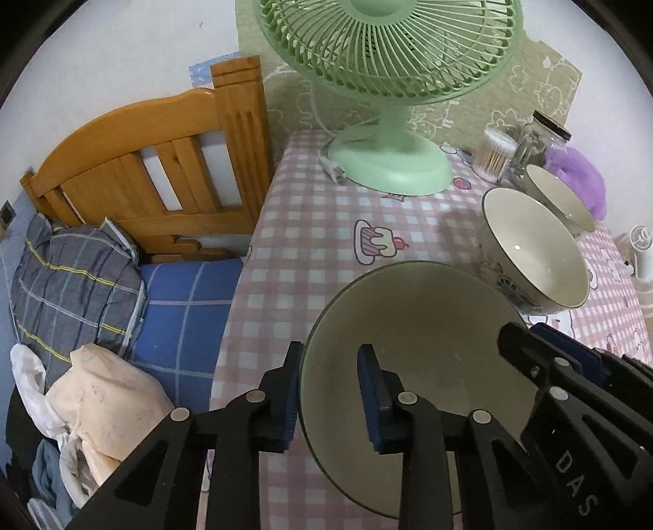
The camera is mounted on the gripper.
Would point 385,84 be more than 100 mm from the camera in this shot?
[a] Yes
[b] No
a
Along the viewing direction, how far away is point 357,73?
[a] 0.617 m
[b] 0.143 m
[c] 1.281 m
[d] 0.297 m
b
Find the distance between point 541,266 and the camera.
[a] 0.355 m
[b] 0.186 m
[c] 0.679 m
b
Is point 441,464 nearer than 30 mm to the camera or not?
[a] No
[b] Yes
a
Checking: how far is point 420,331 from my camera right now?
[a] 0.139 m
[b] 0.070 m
a
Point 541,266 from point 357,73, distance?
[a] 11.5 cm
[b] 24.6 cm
b
